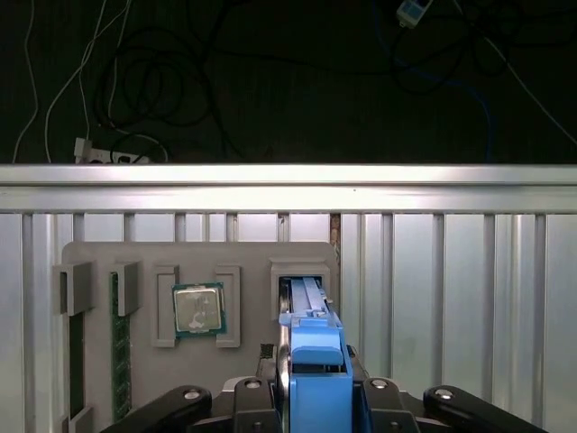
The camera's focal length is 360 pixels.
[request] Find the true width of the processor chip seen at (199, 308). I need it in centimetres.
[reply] around 3.5 centimetres
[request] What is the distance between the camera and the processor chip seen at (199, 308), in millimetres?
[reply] around 254 millimetres
